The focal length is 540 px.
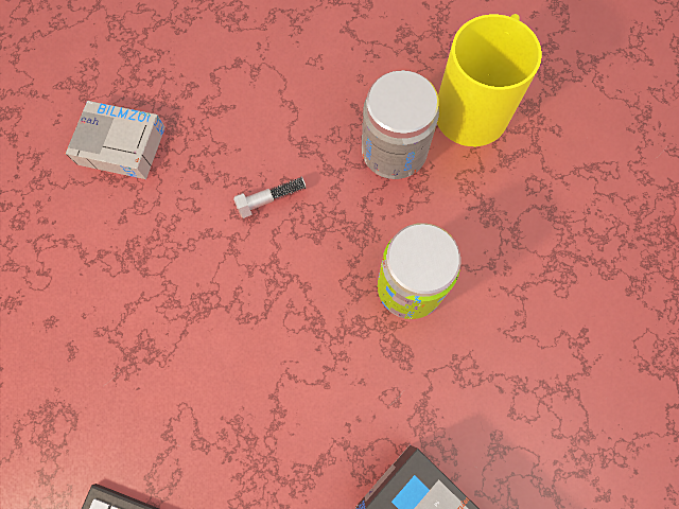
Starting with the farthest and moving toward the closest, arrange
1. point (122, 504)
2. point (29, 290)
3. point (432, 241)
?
point (29, 290)
point (122, 504)
point (432, 241)

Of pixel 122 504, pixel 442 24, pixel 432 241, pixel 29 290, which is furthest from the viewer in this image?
pixel 442 24

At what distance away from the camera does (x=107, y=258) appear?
0.599 meters

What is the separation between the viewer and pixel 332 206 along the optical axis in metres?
0.612

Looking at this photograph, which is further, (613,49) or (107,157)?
(613,49)

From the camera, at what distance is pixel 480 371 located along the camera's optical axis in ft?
1.825

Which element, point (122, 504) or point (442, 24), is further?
point (442, 24)

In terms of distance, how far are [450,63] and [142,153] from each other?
1.138 feet

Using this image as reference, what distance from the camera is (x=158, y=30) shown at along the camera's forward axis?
68.6 cm

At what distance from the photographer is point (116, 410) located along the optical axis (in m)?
0.551

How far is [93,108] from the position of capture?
2.037 ft

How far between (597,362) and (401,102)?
33.3 centimetres

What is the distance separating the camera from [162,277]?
591 millimetres

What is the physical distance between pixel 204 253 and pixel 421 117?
27.6 cm

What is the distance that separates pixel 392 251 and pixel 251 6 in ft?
1.368

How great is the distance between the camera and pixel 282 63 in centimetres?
66.9

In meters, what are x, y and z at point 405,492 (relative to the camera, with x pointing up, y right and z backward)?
(-0.204, 0.057, -0.462)

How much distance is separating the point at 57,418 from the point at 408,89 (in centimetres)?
48.5

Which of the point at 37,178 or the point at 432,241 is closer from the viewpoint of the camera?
the point at 432,241

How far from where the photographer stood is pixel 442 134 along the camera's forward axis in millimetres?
636

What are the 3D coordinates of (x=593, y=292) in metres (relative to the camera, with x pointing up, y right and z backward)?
(-0.040, 0.272, -0.578)

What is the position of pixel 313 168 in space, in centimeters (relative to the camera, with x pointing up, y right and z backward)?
(10.0, -3.0, -62.7)

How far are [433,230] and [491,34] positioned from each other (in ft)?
0.799
